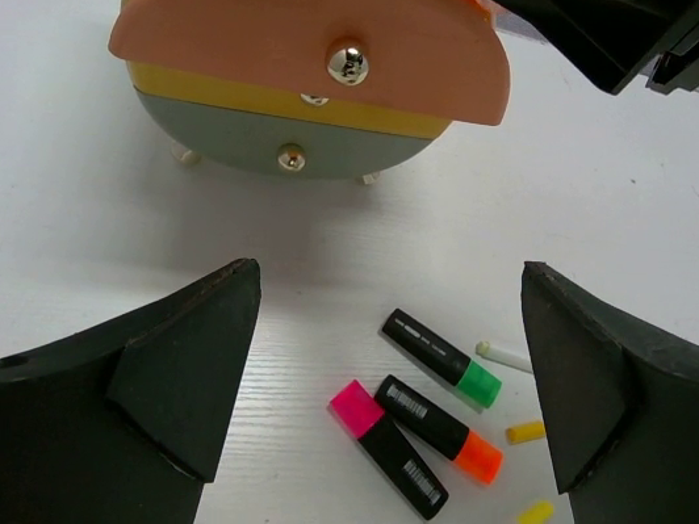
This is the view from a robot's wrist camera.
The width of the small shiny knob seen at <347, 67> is 2.0 centimeters.
